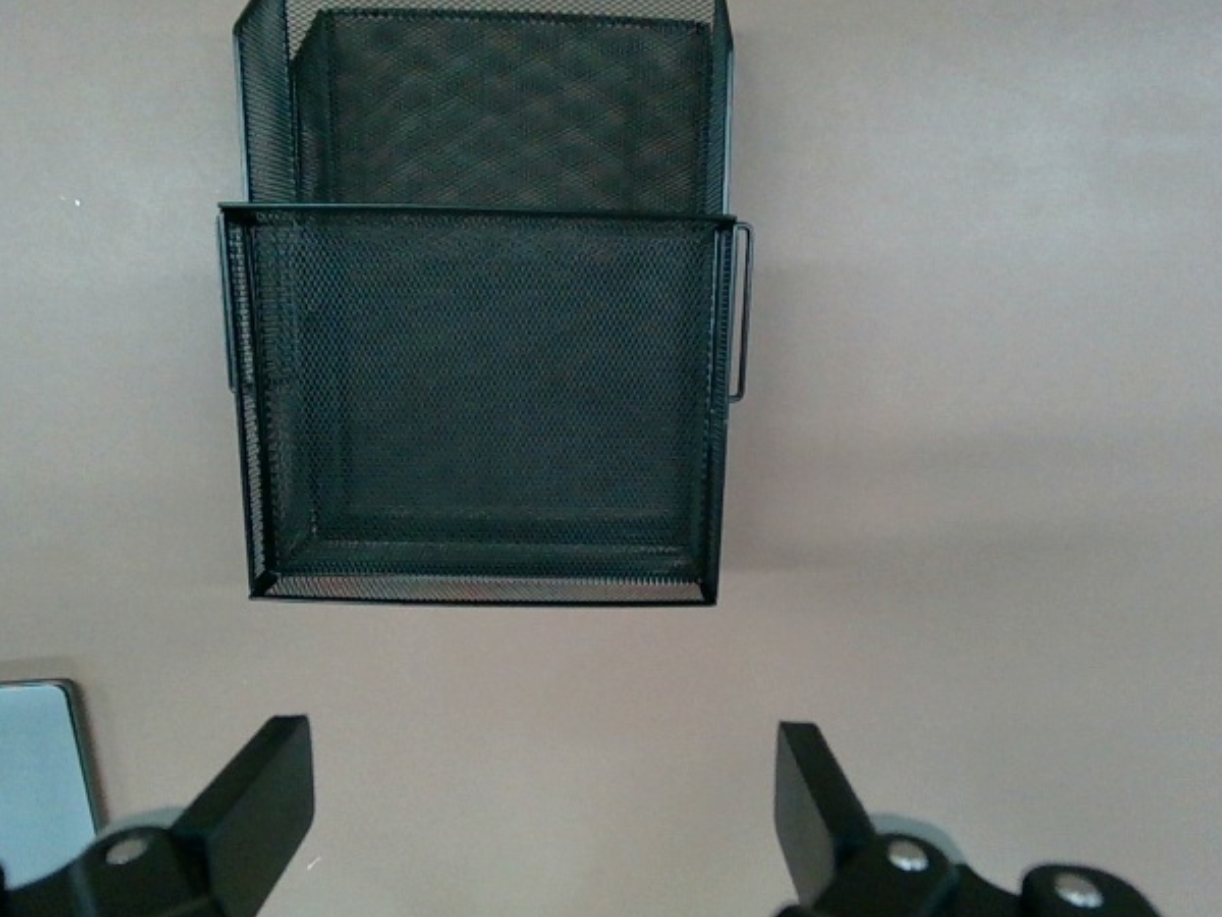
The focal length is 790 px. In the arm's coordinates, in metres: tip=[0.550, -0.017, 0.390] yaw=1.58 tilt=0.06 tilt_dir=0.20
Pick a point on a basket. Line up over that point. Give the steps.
Basket: pixel (497, 135)
Where the gripper would land: (576, 444)
Offset right in the picture ≈ -0.046 m
Offset up in the picture ≈ 0.203 m
Picture right, in the arm's axes = (cos(yaw), sin(yaw)) = (cos(1.58), sin(1.58)) = (-0.009, 1.000)
Picture up, in the arm's axes = (-sin(yaw), cos(yaw)) = (-1.000, -0.009)
Move = offset right × picture right + offset up × picture up = -0.046 × (-0.009, 1.000) + 0.203 × (-1.000, -0.009) = (-0.203, -0.048) m
New position = tip + move = (0.550, -0.017) + (-0.203, -0.048) = (0.347, -0.065) m
Length of the move = √((-0.203)² + (-0.048)²) = 0.209 m
Lined up already (within 0.02 m)? 0.209 ≥ 0.02, so no
